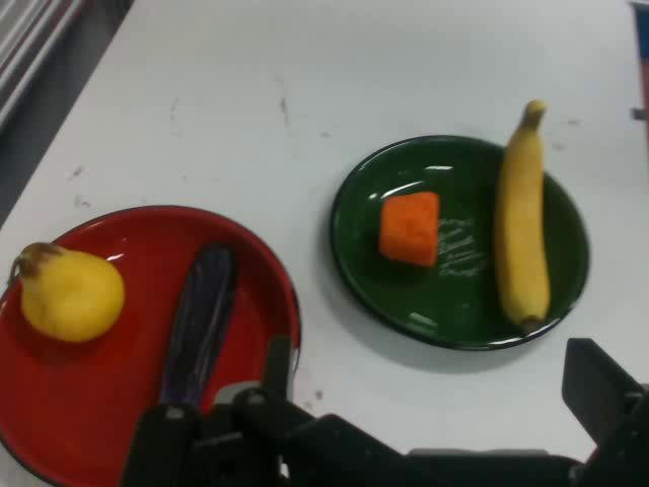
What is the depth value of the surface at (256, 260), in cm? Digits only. 51
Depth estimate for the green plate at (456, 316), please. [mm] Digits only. 505
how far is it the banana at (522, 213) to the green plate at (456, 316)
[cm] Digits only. 10
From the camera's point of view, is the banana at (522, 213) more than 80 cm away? No
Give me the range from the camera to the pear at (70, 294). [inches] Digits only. 18
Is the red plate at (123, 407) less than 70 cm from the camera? Yes
